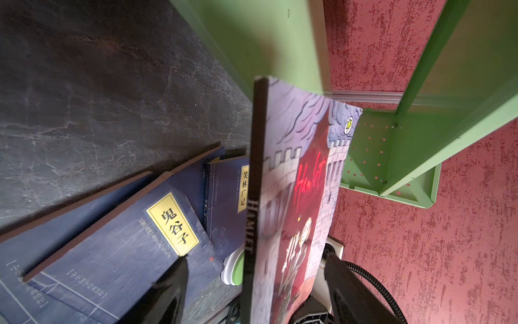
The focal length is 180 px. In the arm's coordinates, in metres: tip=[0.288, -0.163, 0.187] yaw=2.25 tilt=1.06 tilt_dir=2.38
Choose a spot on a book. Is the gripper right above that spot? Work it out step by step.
Book: pixel (227, 172)
Spot straight below the gripper: (100, 182)
Offset right in the image ≈ 0.163 m
Offset up in the image ≈ -0.048 m, after correcting for the viewing angle (in raw pixels, the point is above the landing spot)
Image right, in the arm's axes = (cos(yaw), sin(yaw)) = (cos(2.25), sin(2.25)) = (-0.628, 0.778)
Image up, in the arm's axes = (-sin(yaw), cos(yaw)) = (-0.778, -0.628)
Move = offset right * image right + offset up * image up = 0.163 * (-0.628, 0.778) + (-0.048) * (-0.778, -0.628) = (-0.065, 0.157) m
New position = tip + move = (0.288, -0.163) + (-0.065, 0.157) = (0.223, -0.006) m
Length of the move = sqrt((-0.065)^2 + 0.157^2) = 0.170 m
Lined up (within 0.02 m)? 0.170 >= 0.02, so no
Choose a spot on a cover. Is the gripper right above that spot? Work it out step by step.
Cover: pixel (103, 274)
Spot straight below the gripper: (100, 182)
Offset right in the image ≈ -0.024 m
Offset up in the image ≈ -0.077 m
Image right, in the arm's axes = (cos(yaw), sin(yaw)) = (cos(2.25), sin(2.25)) = (-0.628, 0.778)
Image up, in the arm's axes = (-sin(yaw), cos(yaw)) = (-0.778, -0.628)
Move = offset right * image right + offset up * image up = -0.024 * (-0.628, 0.778) + (-0.077) * (-0.778, -0.628) = (0.075, 0.030) m
New position = tip + move = (0.288, -0.163) + (0.075, 0.030) = (0.363, -0.133) m
Length of the move = sqrt(0.075^2 + 0.030^2) = 0.081 m
Lined up (within 0.02 m)? 0.081 >= 0.02, so no
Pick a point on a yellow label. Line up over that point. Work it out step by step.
Yellow label: pixel (166, 214)
Spot straight below the gripper: (100, 182)
Offset right in the image ≈ 0.041 m
Offset up in the image ≈ -0.049 m
Image right, in the arm's axes = (cos(yaw), sin(yaw)) = (cos(2.25), sin(2.25)) = (-0.628, 0.778)
Image up, in the arm's axes = (-sin(yaw), cos(yaw)) = (-0.778, -0.628)
Move = offset right * image right + offset up * image up = 0.041 * (-0.628, 0.778) + (-0.049) * (-0.778, -0.628) = (0.012, 0.063) m
New position = tip + move = (0.288, -0.163) + (0.012, 0.063) = (0.300, -0.100) m
Length of the move = sqrt(0.012^2 + 0.063^2) = 0.064 m
Lined up already (within 0.02 m)? 0.064 >= 0.02, so no
